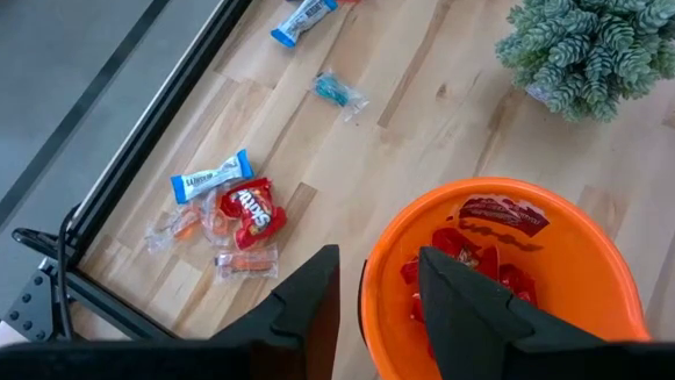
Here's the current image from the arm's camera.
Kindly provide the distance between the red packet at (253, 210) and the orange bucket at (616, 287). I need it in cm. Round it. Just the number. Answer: 30
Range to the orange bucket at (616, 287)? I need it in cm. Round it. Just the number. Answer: 22
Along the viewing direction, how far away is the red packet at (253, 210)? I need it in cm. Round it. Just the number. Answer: 38
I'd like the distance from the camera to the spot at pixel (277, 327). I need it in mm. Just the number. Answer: 62
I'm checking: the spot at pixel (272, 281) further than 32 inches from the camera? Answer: nope
